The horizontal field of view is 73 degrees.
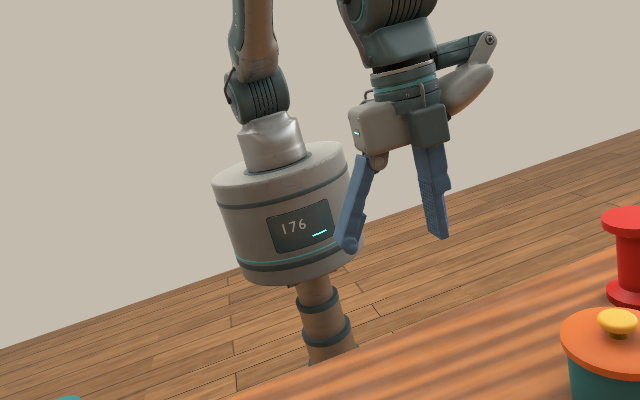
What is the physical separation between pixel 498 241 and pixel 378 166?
2.391 meters

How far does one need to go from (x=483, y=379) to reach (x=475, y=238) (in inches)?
88.74

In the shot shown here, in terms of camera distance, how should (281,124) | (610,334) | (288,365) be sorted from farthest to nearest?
(288,365), (281,124), (610,334)

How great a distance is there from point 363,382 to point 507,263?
1.960 m

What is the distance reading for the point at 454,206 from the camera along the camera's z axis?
325.0cm

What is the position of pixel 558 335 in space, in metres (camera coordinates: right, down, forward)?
(0.334, 0.190, 0.603)

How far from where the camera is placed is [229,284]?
2988mm

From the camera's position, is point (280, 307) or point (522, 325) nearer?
point (522, 325)

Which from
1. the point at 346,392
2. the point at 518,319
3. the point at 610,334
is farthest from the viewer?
the point at 518,319

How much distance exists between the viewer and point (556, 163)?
354.1cm

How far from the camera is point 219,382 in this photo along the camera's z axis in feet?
6.600

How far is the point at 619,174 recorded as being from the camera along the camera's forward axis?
302.2 cm

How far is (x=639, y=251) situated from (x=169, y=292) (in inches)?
119.03

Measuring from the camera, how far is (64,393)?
7.409ft

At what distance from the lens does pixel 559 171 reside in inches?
132.35

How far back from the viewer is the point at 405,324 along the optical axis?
6.753ft

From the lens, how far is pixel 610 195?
9.052 ft

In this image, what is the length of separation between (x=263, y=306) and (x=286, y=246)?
1.715m

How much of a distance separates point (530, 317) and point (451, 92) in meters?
0.425

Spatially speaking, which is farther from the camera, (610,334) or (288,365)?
(288,365)

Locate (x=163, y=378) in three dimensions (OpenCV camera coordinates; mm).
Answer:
(-785, 895, 2156)

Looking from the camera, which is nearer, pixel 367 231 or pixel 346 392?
pixel 346 392

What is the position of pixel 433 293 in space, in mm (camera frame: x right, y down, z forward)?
(592, 487, 2241)
